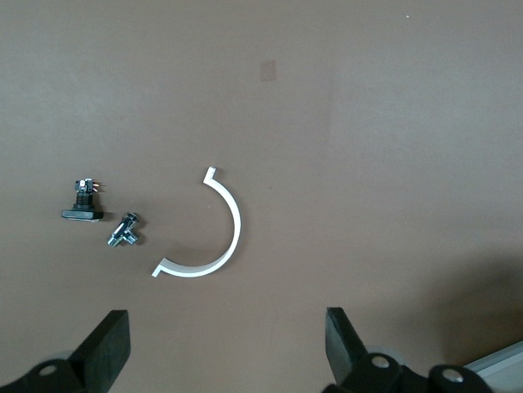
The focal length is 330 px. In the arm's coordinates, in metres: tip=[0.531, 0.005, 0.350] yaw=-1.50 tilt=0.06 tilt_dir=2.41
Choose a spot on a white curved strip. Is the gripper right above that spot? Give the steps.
White curved strip: pixel (177, 270)
Spot straight below the gripper: (254, 200)
Gap right in the picture ≈ -0.121 m
Gap up in the picture ≈ -0.107 m
Picture right, in the arm's axes = (cos(yaw), sin(yaw)) = (cos(-1.50), sin(-1.50)) = (0.071, -0.997)
Picture up, in the arm's axes = (-sin(yaw), cos(yaw)) = (0.997, 0.071)
Move = gap right · picture right + gap up · picture up = -0.121 · (0.071, -0.997) + (-0.107) · (0.997, 0.071) = (-0.115, 0.113) m
New position = tip + move = (0.531, 0.005) + (-0.115, 0.113) = (0.416, 0.118) m
Distance to move = √((-0.115)² + 0.113²) = 0.161 m
Lined up (within 0.02 m)? 0.161 ≥ 0.02, so no
